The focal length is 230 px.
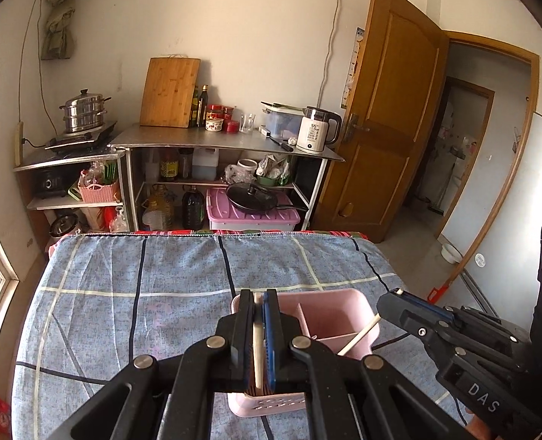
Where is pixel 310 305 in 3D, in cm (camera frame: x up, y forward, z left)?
(-9.3, 24.2, -4.4)

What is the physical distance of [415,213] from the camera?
9.494 feet

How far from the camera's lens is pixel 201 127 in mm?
1311

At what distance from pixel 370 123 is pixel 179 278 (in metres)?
1.369

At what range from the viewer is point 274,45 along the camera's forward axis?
1176 mm

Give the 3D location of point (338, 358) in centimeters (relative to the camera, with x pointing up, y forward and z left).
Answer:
(-4.8, 7.0, -2.5)

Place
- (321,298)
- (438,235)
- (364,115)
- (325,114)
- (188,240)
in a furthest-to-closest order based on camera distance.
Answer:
1. (438,235)
2. (364,115)
3. (325,114)
4. (188,240)
5. (321,298)

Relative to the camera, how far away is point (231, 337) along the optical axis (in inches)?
3.14

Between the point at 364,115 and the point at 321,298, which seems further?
the point at 364,115

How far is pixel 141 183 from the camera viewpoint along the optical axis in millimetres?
1235

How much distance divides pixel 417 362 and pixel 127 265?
1.859 ft

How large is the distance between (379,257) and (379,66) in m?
1.184

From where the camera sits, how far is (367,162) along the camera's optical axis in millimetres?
1426

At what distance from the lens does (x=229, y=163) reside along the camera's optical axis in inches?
60.38

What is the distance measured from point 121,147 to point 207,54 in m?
0.767

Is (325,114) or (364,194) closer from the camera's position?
(325,114)

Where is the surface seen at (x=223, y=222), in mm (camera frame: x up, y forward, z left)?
(-12, 1268, 262)

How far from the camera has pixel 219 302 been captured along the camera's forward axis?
0.354m

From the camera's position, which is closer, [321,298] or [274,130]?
[321,298]

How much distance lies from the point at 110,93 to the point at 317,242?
146.7 centimetres

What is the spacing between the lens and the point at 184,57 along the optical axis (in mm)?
1082

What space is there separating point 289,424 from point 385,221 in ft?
6.201

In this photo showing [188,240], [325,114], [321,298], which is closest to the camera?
[321,298]
